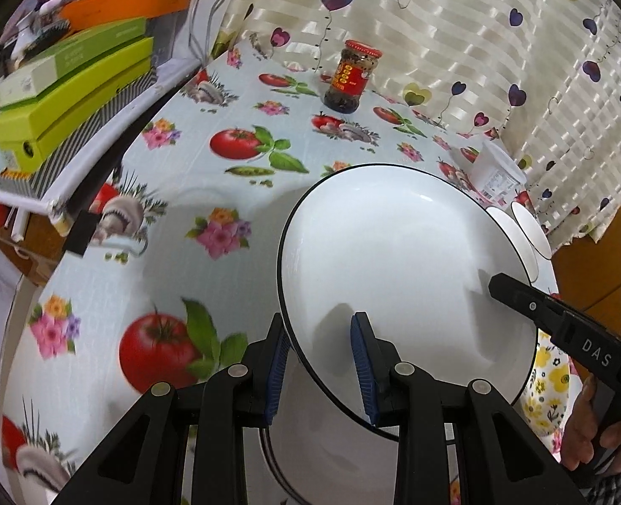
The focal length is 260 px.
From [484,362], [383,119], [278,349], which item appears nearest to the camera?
[278,349]

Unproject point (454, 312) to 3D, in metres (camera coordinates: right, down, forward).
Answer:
(0.097, 0.040, 0.153)

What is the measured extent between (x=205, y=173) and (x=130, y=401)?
0.228 metres

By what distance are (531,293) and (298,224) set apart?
6.04 inches

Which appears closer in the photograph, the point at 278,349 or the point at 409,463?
the point at 409,463

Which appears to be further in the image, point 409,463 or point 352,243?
point 352,243

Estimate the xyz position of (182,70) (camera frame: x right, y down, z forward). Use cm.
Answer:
(-27.5, -38.6, 40.3)

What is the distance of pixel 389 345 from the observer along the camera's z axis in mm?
93

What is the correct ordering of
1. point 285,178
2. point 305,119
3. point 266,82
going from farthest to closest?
1. point 266,82
2. point 305,119
3. point 285,178

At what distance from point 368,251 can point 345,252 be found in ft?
0.051

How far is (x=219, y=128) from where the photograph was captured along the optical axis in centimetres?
30.2

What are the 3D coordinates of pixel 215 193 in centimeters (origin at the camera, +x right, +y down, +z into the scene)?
(-9.6, -6.0, 24.5)

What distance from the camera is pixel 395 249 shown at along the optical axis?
0.166 meters

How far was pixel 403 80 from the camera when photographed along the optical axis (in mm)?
482

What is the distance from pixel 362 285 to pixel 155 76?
0.513 metres

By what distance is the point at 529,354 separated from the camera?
11.4 centimetres

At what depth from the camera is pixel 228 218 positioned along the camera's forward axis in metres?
0.233

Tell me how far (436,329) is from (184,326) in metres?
0.177

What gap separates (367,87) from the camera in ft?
1.699

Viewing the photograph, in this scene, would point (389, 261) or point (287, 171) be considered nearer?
point (389, 261)

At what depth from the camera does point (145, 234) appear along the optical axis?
0.200 meters

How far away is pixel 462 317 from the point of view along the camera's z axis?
0.497 feet

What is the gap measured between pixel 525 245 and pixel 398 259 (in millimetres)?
274
